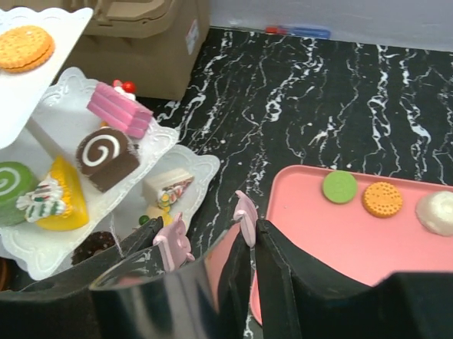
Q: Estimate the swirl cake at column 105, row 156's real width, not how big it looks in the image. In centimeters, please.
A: Best guess: 5.4cm.
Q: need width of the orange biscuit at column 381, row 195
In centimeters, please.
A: Something like 5.0cm.
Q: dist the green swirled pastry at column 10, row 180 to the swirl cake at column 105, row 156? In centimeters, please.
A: Estimated: 9.3cm.
